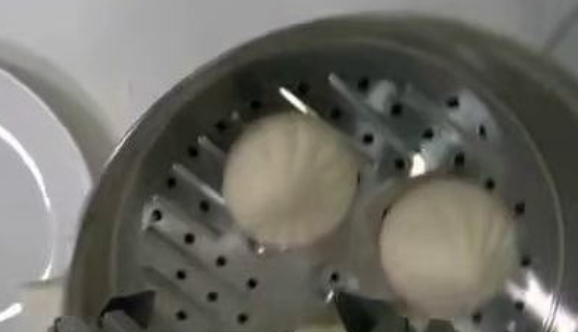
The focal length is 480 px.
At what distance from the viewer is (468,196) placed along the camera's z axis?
0.28m

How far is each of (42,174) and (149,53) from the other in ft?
0.48

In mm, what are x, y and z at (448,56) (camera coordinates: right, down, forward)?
(86, -59, 281)

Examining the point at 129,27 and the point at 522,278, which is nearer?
the point at 522,278

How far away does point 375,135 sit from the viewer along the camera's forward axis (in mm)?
299

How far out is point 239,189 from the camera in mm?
254

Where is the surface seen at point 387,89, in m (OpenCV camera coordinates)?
(0.056, -0.044, 0.295)

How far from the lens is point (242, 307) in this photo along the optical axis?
0.31 metres

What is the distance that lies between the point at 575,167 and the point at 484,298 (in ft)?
0.28

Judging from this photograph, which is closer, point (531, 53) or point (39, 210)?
point (531, 53)

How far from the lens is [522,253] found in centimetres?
31.7

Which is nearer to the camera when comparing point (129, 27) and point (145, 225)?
point (145, 225)

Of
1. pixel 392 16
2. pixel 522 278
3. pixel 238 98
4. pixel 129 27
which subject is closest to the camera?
pixel 392 16

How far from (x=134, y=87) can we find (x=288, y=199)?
0.23m

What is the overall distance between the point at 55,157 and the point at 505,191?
0.35 meters

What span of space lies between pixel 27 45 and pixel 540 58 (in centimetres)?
38.2

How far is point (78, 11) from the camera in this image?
399 millimetres

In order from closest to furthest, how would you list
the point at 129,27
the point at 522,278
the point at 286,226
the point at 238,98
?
the point at 286,226 < the point at 238,98 < the point at 522,278 < the point at 129,27

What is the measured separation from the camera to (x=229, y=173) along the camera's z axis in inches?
10.28

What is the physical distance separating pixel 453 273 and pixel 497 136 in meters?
0.09

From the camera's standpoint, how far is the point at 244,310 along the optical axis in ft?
1.01

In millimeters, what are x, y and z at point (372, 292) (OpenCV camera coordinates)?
(52, 81, 312)

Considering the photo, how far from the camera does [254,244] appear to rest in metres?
0.30
